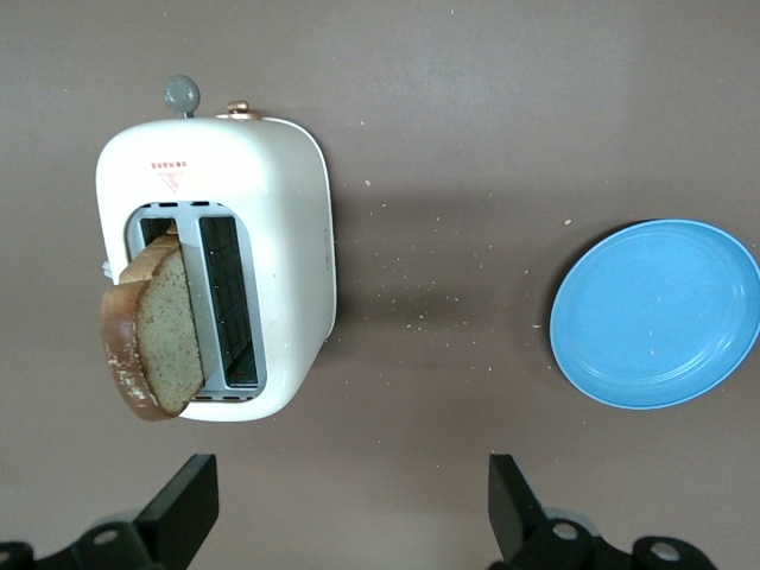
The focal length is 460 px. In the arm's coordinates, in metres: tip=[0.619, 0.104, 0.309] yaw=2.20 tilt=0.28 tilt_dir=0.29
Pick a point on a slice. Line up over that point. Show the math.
Slice: at (146, 311)
Going straight down, the gripper lands at: (402, 242)
Error right in the image ≈ -0.138 m
Error up in the image ≈ 0.014 m, ignoring height (the point only appears below the landing spot because of the viewpoint)
Image right, in the arm's axes = (cos(yaw), sin(yaw)) = (cos(2.20), sin(2.20)) = (-0.589, 0.808)
Image up, in the arm's axes = (-sin(yaw), cos(yaw)) = (-0.808, -0.589)
Move = error right × image right + error up × image up = -0.138 × (-0.589, 0.808) + 0.014 × (-0.808, -0.589) = (0.070, -0.120) m
Goal = tip + move = (0.619, 0.104) + (0.070, -0.120) = (0.689, -0.016) m
Length of the move = √(0.070² + (-0.120)²) = 0.139 m
Lined up already (within 0.02 m)? 0.139 ≥ 0.02, so no
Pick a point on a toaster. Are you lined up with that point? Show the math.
Toaster: at (235, 177)
Going straight down, the gripper lands at: (402, 242)
Error right in the image ≈ -0.097 m
Error up in the image ≈ 0.084 m
Image right, in the arm's axes = (cos(yaw), sin(yaw)) = (cos(2.20), sin(2.20)) = (-0.589, 0.808)
Image up, in the arm's axes = (-sin(yaw), cos(yaw)) = (-0.808, -0.589)
Move = error right × image right + error up × image up = -0.097 × (-0.589, 0.808) + 0.084 × (-0.808, -0.589) = (-0.011, -0.128) m
Goal = tip + move = (0.619, 0.104) + (-0.011, -0.128) = (0.608, -0.024) m
Length of the move = √((-0.011)² + (-0.128)²) = 0.128 m
Lined up (within 0.02 m)? 0.128 ≥ 0.02, so no
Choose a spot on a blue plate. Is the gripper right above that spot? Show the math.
Blue plate: at (656, 311)
Going straight down, the gripper lands at: (402, 242)
Error right in the image ≈ 0.254 m
Error up in the image ≈ -0.069 m
Image right, in the arm's axes = (cos(yaw), sin(yaw)) = (cos(2.20), sin(2.20)) = (-0.589, 0.808)
Image up, in the arm's axes = (-sin(yaw), cos(yaw)) = (-0.808, -0.589)
Move = error right × image right + error up × image up = 0.254 × (-0.589, 0.808) + (-0.069) × (-0.808, -0.589) = (-0.094, 0.246) m
Goal = tip + move = (0.619, 0.104) + (-0.094, 0.246) = (0.525, 0.350) m
Length of the move = √((-0.094)² + 0.246²) = 0.263 m
Lined up (within 0.02 m)? 0.263 ≥ 0.02, so no
